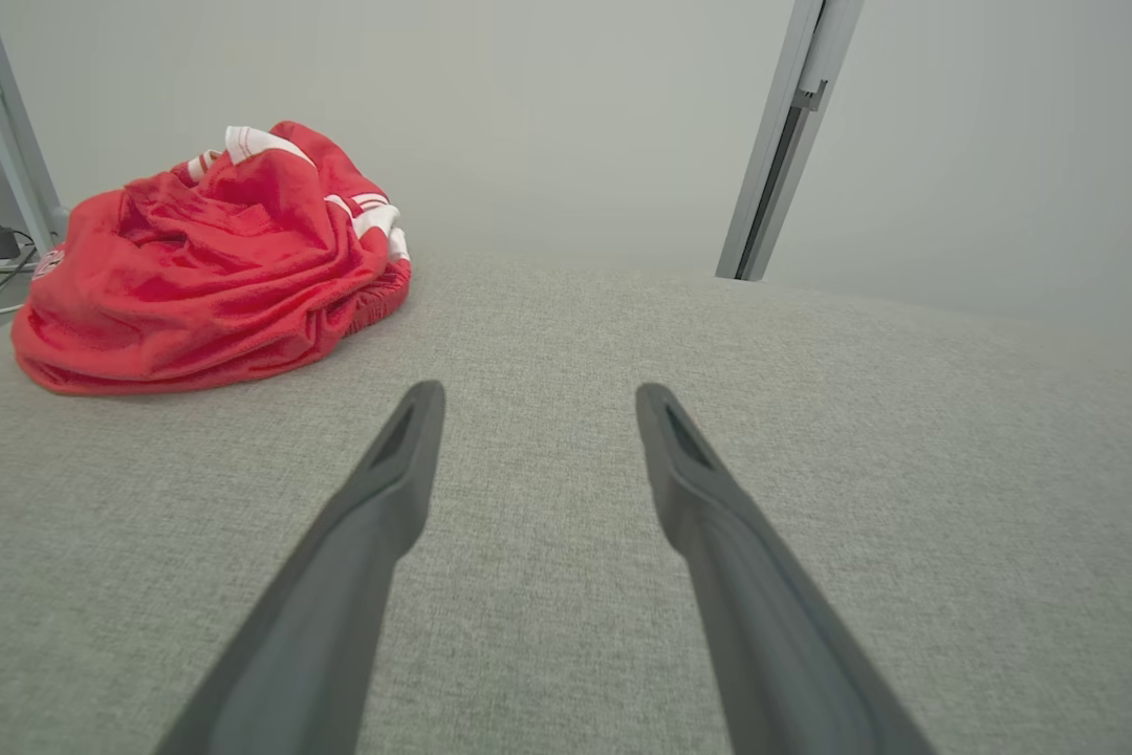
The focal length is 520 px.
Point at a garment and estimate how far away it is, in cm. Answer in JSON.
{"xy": [216, 260], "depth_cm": 25.7}
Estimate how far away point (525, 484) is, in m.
0.216
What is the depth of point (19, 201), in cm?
71.9
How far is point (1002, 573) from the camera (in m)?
0.199
